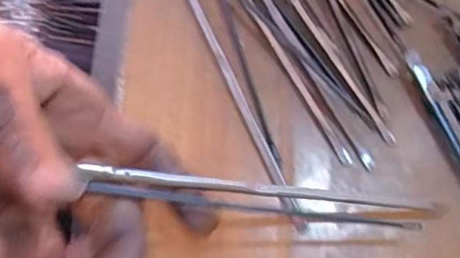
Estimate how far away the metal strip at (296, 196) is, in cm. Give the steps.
Opposite edges: (81, 177), (436, 218)
Real size ≈ 15.3 cm
Apparent size = √((436 - 81)² + (218 - 177)²) = 357 px
Focal length ≈ 490 px
Distance from the camera = focal length × real size / apparent size = 490 × 15.3 / 357 = 21.0 cm
